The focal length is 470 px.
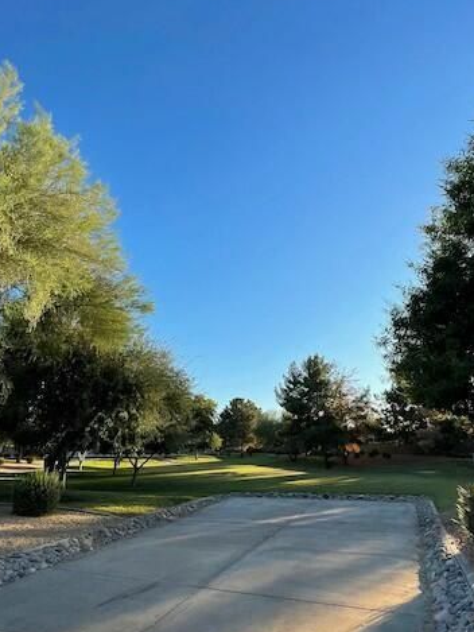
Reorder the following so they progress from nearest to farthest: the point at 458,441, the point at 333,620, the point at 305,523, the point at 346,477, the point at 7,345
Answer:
the point at 333,620 → the point at 305,523 → the point at 7,345 → the point at 346,477 → the point at 458,441

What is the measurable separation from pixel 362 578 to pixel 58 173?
10019 mm

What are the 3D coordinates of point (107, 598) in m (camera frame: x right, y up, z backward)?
(-1.32, -2.88, -4.63)

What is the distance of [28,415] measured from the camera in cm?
1407

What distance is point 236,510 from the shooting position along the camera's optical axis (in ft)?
36.7

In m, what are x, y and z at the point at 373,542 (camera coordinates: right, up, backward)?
(2.23, -3.70, -7.35)

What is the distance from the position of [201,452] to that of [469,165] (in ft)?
169

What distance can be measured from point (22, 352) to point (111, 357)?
2.44 metres

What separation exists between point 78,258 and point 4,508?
589 cm

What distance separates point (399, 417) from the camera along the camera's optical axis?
36.6 metres

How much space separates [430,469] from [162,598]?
97.1 ft

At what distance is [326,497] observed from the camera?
533 inches

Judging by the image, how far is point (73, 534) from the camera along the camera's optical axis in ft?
25.0

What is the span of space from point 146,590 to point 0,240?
735cm

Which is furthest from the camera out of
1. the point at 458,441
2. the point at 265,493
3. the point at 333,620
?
the point at 458,441

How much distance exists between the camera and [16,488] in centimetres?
959

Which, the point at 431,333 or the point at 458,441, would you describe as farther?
the point at 458,441

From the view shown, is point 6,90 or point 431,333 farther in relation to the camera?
point 6,90

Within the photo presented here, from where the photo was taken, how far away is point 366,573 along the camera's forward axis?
5588mm

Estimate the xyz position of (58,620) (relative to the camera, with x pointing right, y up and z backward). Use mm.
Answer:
(-1588, -2719, -4067)

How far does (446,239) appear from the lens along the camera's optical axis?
7.58 m

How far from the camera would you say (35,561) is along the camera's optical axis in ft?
19.6

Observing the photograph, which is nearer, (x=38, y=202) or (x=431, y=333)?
(x=431, y=333)
